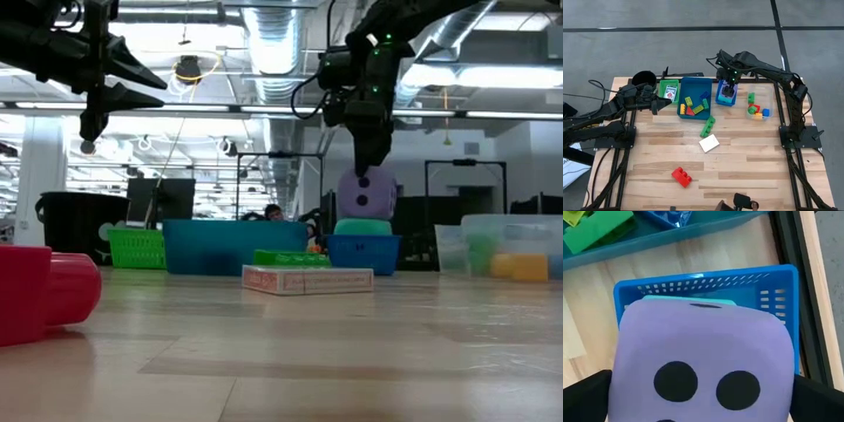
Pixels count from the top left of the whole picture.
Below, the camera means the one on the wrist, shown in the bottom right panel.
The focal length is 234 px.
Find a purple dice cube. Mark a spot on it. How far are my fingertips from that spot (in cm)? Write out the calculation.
Where the fingertips would meet: at (699, 380), depth ≈ 10.9 cm
Purple dice cube: at (698, 393), depth ≈ 9.2 cm
Ahead = object depth - fingertip depth = 9.2 - 10.9 = -1.7 cm
Right of the fingertips ≈ -0.2 cm
Down from the fingertips ≈ 0.2 cm
Straight-line distance = √(ahead² + right² + down²) = √((-1.7)² + (-0.2)² + 0.2²) = 1.7 cm
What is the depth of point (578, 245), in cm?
20.4
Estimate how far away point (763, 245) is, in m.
0.243
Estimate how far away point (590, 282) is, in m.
0.243
